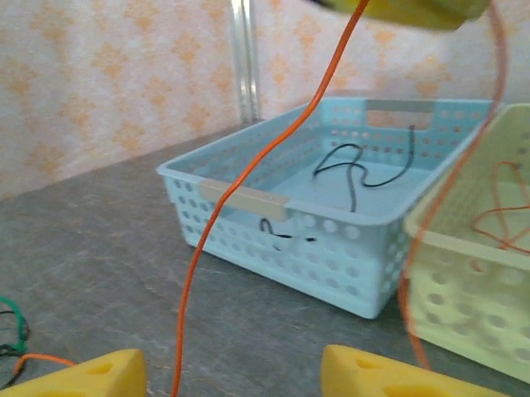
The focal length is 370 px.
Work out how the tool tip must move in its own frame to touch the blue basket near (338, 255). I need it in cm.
Right 7 cm, down 5 cm, forward 13 cm
